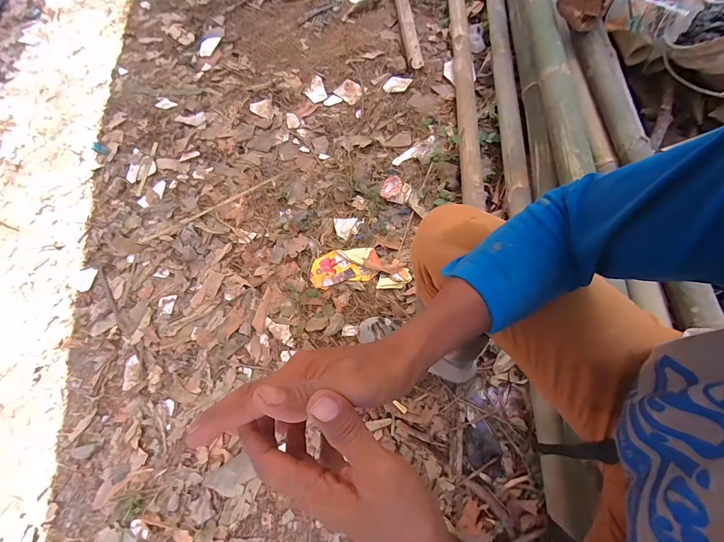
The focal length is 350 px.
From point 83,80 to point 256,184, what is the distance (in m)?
0.830

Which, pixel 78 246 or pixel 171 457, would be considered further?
pixel 78 246

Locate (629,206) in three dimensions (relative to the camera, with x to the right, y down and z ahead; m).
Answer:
(0.203, -0.049, 0.264)

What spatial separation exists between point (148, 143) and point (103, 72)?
0.427 metres

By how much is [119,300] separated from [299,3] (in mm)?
1225

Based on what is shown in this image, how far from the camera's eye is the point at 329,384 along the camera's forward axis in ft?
0.739

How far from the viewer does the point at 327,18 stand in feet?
4.210

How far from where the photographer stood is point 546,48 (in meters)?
0.854

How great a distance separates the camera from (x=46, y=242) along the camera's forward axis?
97.6 cm

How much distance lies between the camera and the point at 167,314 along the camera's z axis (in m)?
0.885

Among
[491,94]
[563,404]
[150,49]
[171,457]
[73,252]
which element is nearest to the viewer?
[563,404]

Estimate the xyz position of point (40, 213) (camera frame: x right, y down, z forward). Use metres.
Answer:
(-0.933, -0.168, 1.014)

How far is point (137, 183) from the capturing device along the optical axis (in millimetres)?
1049

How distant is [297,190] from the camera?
101.9cm

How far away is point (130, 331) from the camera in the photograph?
86.3 cm

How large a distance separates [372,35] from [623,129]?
34.36 inches

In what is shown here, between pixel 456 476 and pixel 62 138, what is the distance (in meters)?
1.479

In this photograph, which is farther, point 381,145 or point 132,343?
point 381,145

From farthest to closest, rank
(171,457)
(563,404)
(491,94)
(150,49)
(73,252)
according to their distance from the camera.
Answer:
(150,49)
(491,94)
(73,252)
(171,457)
(563,404)

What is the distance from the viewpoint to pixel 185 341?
84.9 cm

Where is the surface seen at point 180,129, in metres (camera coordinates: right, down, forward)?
(-0.577, -0.450, 1.113)

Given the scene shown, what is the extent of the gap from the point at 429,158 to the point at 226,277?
2.135ft

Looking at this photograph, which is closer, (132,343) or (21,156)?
(132,343)
